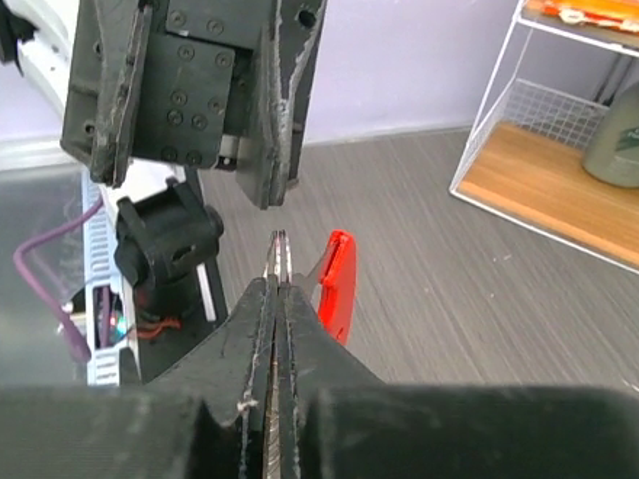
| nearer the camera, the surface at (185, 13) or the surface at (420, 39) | surface at (185, 13) |
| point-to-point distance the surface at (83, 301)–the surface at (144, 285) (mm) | 123 |
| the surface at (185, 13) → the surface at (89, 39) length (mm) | 36 |
